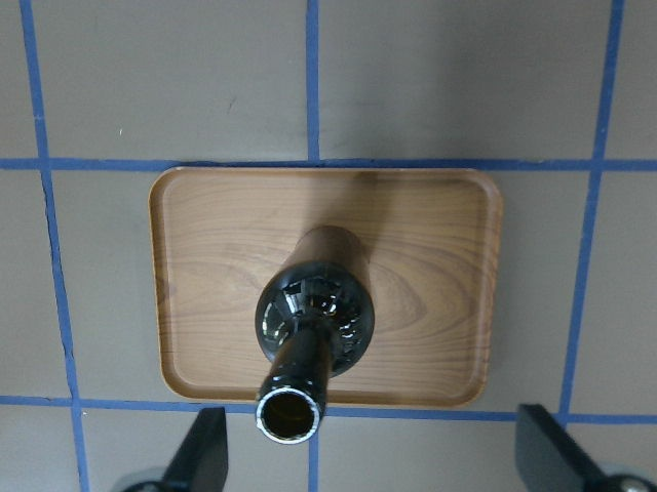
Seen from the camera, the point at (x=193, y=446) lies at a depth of 12.2 cm.
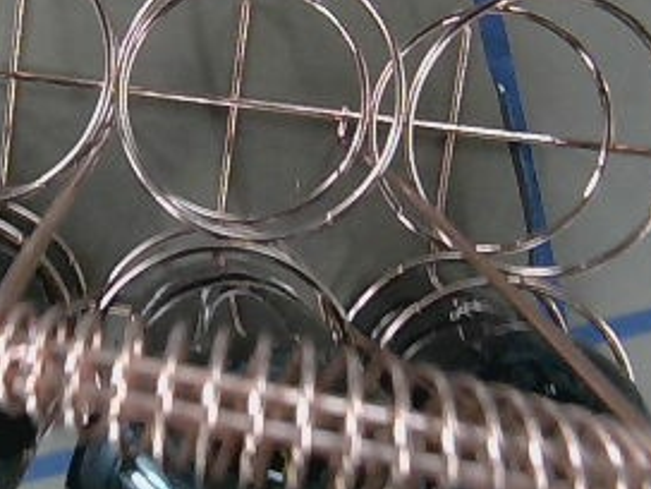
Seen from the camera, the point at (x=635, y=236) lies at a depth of 41.4 cm.
